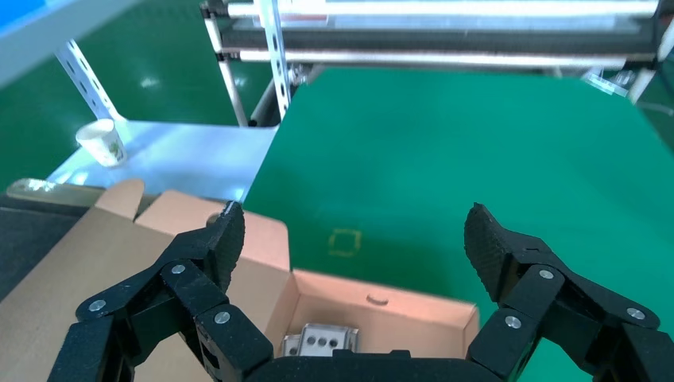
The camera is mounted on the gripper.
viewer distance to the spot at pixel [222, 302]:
0.092 meters
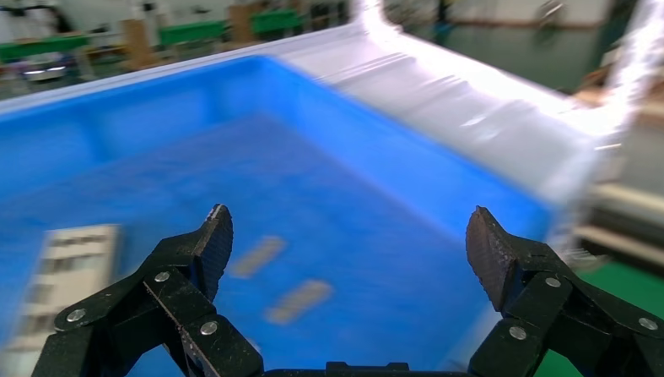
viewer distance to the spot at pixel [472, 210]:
0.289 meters
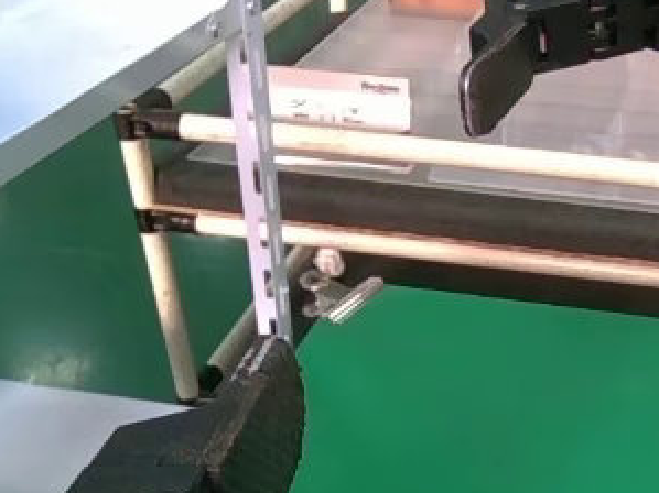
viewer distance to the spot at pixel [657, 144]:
1.144 meters
